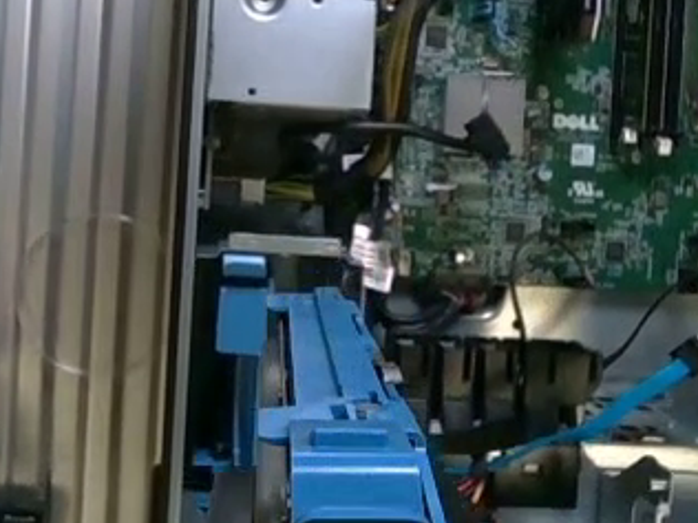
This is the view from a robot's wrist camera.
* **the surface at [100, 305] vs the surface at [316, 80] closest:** The surface at [316, 80].
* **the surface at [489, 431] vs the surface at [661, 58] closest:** The surface at [489, 431].
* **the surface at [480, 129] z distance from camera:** 42.8 cm.
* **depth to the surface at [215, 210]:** 39.5 cm.
